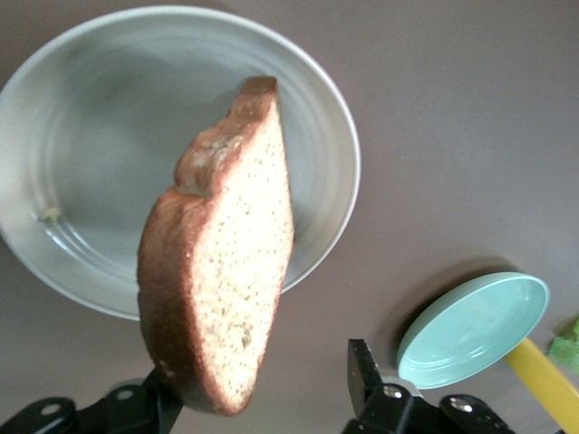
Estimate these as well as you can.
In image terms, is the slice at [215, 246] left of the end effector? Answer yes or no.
Yes.
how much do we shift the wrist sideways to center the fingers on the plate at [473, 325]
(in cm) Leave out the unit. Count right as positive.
+23.8
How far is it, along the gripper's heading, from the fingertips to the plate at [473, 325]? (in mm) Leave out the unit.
268
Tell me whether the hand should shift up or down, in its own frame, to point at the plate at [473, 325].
down
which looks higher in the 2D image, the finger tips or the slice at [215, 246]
The slice at [215, 246].
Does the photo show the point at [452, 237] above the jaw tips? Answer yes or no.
Yes.
